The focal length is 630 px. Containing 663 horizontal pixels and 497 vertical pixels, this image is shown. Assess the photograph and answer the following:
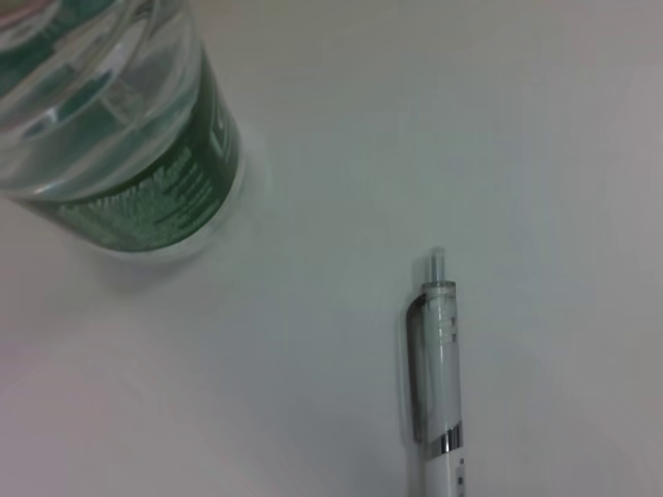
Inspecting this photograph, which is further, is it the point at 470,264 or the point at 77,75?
the point at 470,264

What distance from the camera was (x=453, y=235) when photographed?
21.3cm

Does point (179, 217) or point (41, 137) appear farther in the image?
point (179, 217)

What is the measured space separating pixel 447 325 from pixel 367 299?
0.089 ft

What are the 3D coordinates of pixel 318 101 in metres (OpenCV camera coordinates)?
(-0.002, -0.053, 0.223)

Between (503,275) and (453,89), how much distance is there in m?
0.07

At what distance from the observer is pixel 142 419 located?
0.669 ft

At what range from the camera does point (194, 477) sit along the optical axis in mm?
200

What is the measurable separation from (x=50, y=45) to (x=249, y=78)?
0.413 feet

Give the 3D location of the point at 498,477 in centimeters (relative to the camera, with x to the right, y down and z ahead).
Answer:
(5.4, 7.1, 19.8)

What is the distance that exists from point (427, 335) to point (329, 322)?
32mm

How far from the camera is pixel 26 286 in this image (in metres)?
0.21

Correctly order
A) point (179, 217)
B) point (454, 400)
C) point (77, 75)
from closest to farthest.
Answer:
1. point (77, 75)
2. point (179, 217)
3. point (454, 400)

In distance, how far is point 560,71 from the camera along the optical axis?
0.733ft

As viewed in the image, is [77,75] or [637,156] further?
[637,156]

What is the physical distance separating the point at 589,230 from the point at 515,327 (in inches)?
1.65

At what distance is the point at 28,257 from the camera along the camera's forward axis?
0.21m

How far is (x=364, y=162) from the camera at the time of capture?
0.718 feet

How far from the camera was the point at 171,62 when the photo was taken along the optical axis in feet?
0.42

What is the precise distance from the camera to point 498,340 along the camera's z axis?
20.6 cm

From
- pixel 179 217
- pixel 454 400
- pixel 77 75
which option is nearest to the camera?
pixel 77 75

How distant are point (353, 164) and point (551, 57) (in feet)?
0.26

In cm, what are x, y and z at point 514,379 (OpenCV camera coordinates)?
(6.1, 4.1, 20.4)
